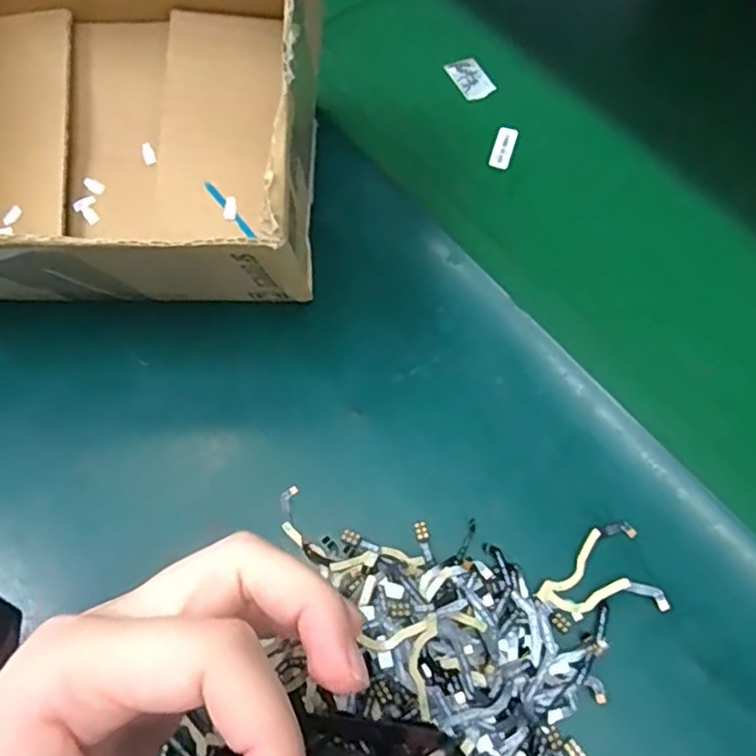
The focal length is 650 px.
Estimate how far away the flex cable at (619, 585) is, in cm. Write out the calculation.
Edges: (534, 595), (665, 595)
Actual span ≈ 5.2 cm
Span in the image = 665 - 534 = 131 px
Depth = focal length · actual span / span in the image = 650 · 5.2 / 131 = 25.8 cm
